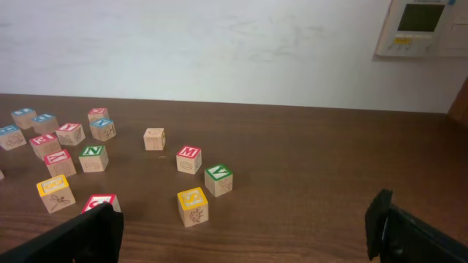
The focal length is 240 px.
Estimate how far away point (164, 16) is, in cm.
52.7
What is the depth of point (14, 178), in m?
0.350
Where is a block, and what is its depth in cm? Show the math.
Position in the image: (192, 200)
Edges: (188, 189), (198, 223)
Apparent size = sqrt((198 - 188)^2 + (223 - 189)^2) = 35 px
Actual size ≈ 4.2 cm
Depth = focal length * actual size / apparent size = 240 * 4.2 / 35 = 28.8 cm
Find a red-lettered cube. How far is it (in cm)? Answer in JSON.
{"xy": [59, 163], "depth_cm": 34.3}
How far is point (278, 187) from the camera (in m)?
0.356
